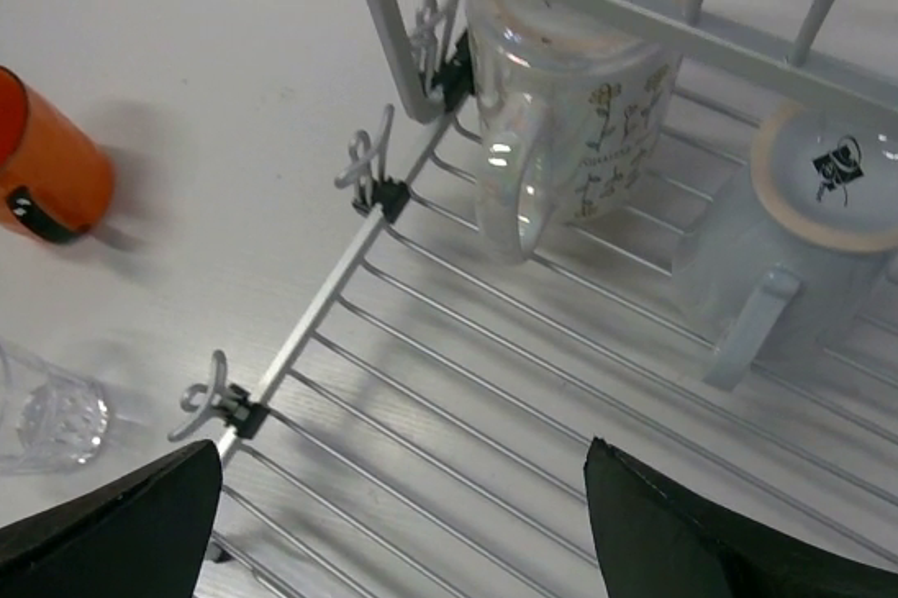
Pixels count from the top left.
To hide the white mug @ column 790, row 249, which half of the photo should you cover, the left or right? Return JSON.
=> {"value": "right"}
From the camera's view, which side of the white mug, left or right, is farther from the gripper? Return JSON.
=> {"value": "right"}
